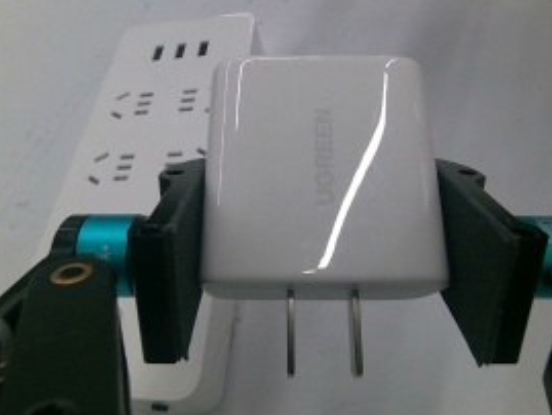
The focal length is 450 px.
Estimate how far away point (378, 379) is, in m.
0.174
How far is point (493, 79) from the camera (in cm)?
24.5
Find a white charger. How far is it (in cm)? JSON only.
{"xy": [323, 224], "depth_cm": 7.6}
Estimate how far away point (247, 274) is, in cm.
7.4
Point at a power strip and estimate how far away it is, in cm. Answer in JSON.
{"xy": [144, 132], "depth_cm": 22.9}
